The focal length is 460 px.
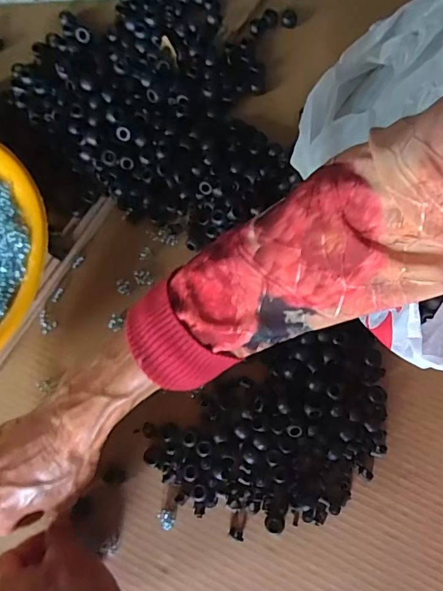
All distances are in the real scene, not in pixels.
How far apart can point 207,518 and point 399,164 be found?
0.292 meters

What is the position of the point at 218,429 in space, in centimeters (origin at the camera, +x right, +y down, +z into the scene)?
(0.2, 10.9, 36.3)

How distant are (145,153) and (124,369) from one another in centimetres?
23.1

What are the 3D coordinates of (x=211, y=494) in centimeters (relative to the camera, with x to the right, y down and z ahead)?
(-0.3, 15.6, 35.0)

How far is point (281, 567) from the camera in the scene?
0.332 m

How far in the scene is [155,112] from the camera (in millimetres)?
459

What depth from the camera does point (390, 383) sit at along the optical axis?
35.7 centimetres

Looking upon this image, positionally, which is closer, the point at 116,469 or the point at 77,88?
the point at 116,469

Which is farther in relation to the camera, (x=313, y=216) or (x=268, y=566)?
(x=268, y=566)

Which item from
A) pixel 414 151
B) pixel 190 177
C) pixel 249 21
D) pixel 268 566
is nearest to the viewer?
pixel 414 151

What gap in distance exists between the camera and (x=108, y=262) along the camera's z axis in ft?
1.432

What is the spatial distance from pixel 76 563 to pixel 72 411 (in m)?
0.107

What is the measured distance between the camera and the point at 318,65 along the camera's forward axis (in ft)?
1.579

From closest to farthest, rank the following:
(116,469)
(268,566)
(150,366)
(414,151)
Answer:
(414,151) → (150,366) → (268,566) → (116,469)

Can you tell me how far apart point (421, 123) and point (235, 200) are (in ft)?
0.711

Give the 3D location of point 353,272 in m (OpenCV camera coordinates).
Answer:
(0.072, -0.010, 0.235)

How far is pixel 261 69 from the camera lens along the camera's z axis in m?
0.473

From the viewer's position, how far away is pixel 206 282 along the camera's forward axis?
25.8cm

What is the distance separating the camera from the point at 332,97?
1.233ft

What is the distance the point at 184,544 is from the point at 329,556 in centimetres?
11.2

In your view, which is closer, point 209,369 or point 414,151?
point 414,151

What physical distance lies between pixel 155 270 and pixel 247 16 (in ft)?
0.937

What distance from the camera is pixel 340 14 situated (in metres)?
0.492
